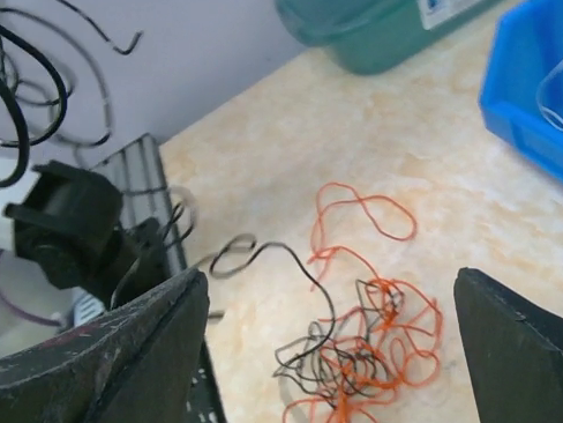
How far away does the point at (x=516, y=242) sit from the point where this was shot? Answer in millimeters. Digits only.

359

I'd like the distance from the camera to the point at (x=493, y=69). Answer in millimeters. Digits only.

374

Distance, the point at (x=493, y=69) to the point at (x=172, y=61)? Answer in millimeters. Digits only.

489

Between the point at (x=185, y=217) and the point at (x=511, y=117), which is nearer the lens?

point at (x=511, y=117)

